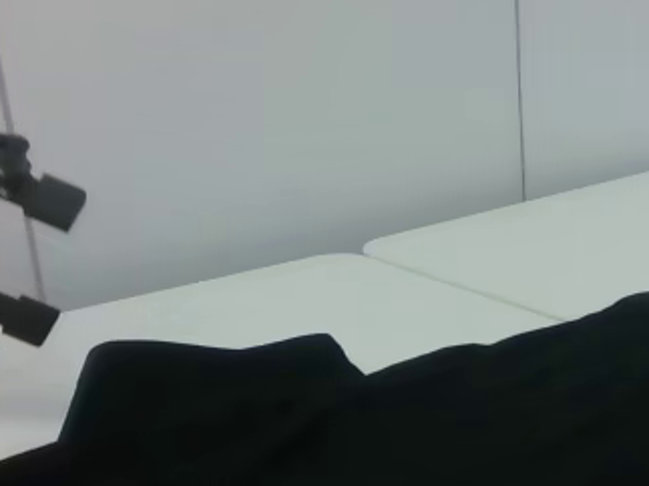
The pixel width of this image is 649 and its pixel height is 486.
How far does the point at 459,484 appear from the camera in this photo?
1.569 feet

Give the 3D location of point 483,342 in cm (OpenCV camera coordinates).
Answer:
(8.5, 5.3, 64.7)

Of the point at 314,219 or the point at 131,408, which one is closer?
the point at 131,408

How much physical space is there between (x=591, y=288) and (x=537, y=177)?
0.28 meters

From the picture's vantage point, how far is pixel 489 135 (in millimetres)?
958

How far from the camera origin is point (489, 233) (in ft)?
2.87

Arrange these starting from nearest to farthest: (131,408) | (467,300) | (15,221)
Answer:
(131,408) < (467,300) < (15,221)

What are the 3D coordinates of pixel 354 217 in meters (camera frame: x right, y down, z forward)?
(0.023, -0.019, 0.926)

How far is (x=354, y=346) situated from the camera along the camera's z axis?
2.181 feet

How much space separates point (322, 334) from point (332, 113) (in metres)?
0.29

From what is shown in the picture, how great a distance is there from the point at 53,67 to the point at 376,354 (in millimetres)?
314

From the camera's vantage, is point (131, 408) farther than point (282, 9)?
No

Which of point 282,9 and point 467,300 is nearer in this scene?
point 467,300

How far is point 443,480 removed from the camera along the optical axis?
1.586 feet

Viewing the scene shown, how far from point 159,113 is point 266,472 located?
0.40 metres

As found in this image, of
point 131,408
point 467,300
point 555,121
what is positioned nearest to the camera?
point 131,408

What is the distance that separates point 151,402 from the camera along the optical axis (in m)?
0.57

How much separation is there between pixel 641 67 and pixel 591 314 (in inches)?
15.69

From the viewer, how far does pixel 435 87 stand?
92.9 cm

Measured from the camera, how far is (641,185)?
3.184 feet

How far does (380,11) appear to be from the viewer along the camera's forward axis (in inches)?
35.31

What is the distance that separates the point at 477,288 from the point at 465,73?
9.81 inches

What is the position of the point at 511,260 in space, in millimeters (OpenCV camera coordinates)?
(123, 11, 797)
